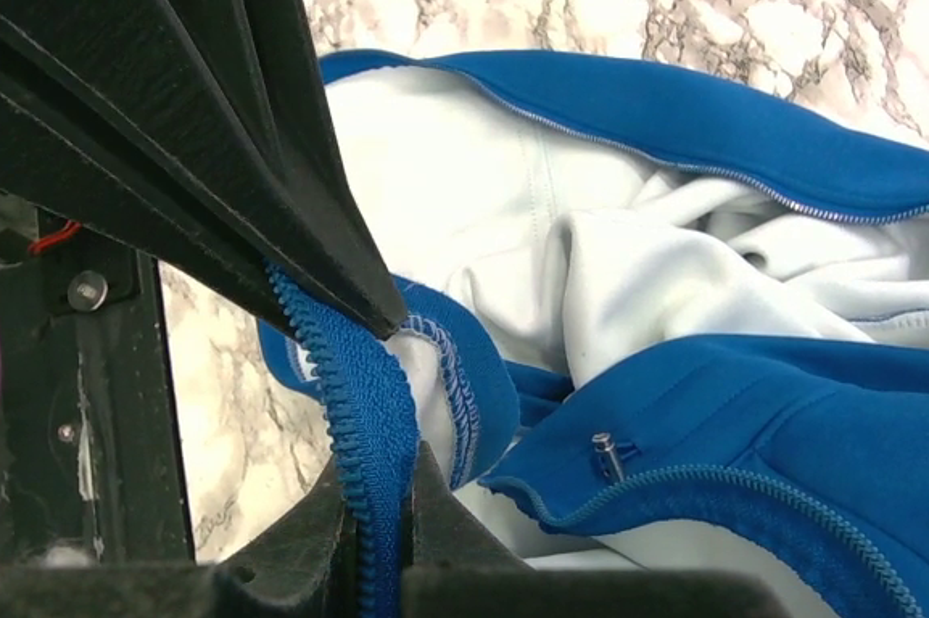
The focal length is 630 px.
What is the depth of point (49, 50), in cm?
7.1
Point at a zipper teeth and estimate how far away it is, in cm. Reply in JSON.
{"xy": [773, 193], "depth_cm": 33.4}
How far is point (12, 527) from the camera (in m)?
0.43
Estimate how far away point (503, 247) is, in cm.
40.0
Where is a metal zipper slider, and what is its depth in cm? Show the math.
Pixel: (604, 448)
Edge pixels: (599, 433), (617, 481)
Size in the image = √((617 - 599)² + (481 - 433)²) = 51 px
Real size ≈ 2.3 cm
Depth = focal length × real size / size in the image = 630 × 2.3 / 51 = 28.4 cm
